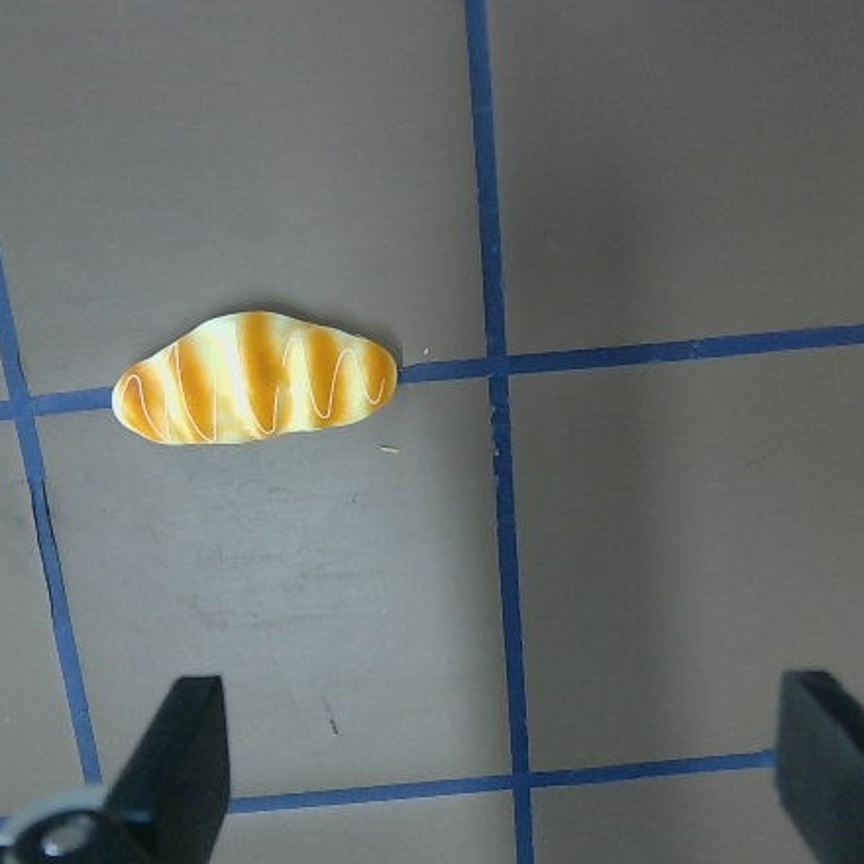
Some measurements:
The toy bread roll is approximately 59 mm in width.
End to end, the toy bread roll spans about 135 mm.
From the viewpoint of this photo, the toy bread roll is 428 mm away.
